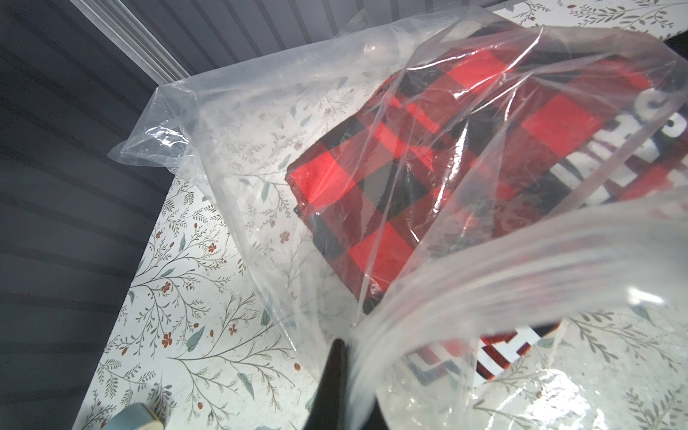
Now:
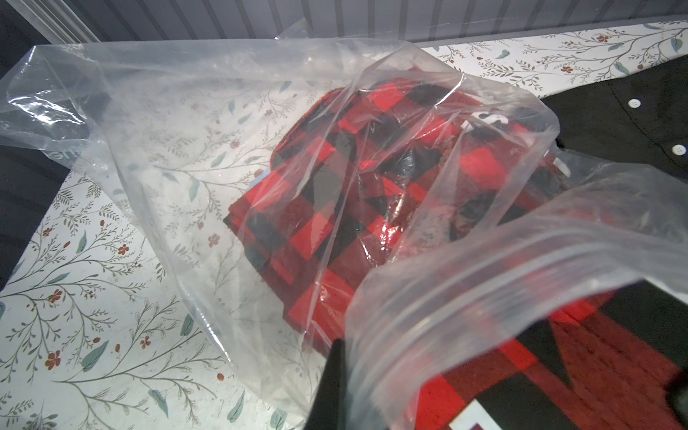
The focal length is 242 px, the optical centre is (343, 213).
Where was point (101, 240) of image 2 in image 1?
[196, 240]
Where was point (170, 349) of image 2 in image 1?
[253, 337]
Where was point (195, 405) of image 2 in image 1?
[276, 391]
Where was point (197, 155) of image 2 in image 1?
[266, 160]
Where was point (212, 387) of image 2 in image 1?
[290, 376]
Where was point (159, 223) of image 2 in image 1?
[239, 223]
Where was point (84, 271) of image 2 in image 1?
[184, 267]
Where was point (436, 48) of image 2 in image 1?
[511, 8]
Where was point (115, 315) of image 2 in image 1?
[209, 305]
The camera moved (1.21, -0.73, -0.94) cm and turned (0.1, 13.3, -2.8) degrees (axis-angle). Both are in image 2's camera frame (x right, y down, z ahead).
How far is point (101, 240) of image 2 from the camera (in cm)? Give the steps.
Same point in image 1: (196, 240)
Lens distortion: small
With the camera's turn undone = (196, 240) rotated by (-0.1, -13.3, 2.8) degrees = (103, 236)
Disparity in y = 236 - 240 = -4 px, too small to triangulate
Depth by eye ≈ 33.5 cm
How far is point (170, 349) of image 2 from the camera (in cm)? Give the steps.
Same point in image 1: (253, 337)
Lens distortion: small, but non-square pixels can throw off triangulation
Depth by eye ≈ 26.6 cm
